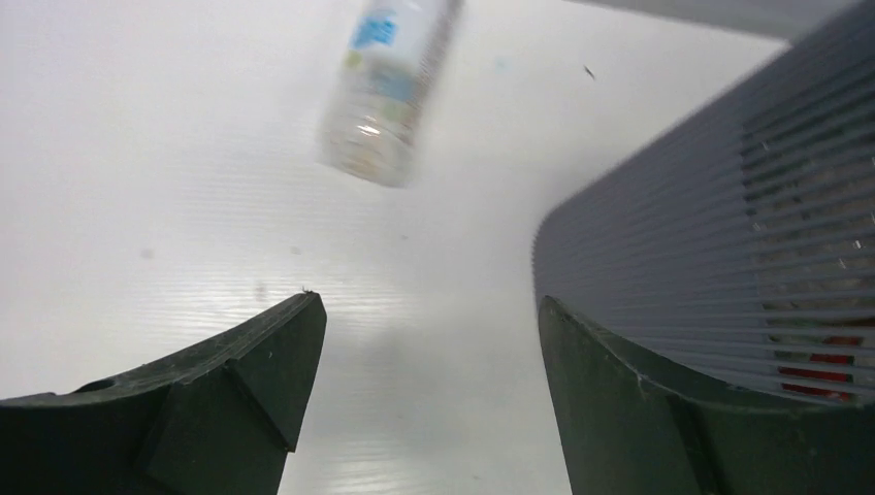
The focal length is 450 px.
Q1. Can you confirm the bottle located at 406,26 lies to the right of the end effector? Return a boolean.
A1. False

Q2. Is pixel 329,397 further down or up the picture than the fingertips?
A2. Down

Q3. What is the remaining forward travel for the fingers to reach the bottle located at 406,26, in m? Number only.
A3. 0.212

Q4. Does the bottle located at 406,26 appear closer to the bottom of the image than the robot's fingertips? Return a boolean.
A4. False

